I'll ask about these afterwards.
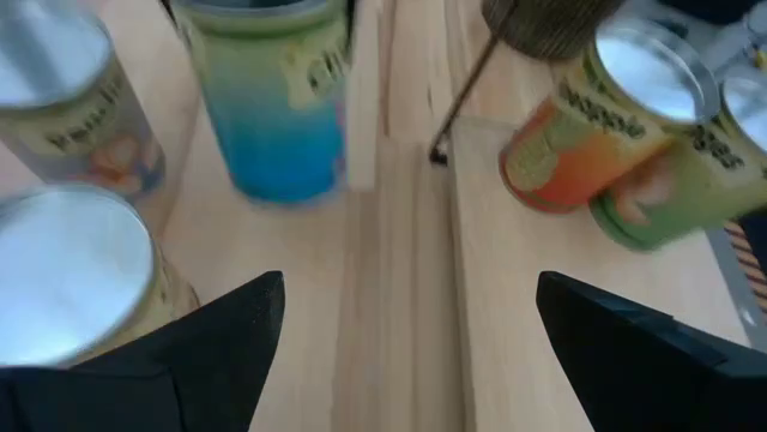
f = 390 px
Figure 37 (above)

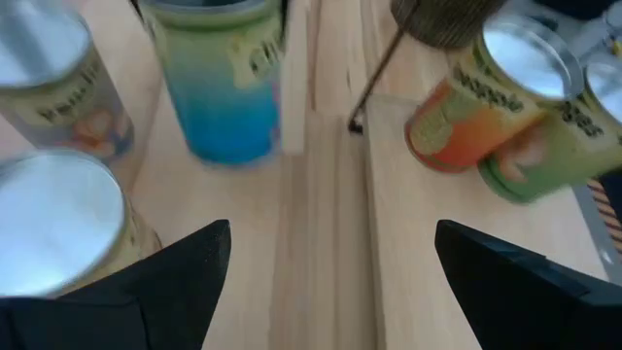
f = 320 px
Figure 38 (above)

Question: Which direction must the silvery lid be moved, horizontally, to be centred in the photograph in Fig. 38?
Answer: left

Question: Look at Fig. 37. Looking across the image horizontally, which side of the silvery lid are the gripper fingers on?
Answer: left

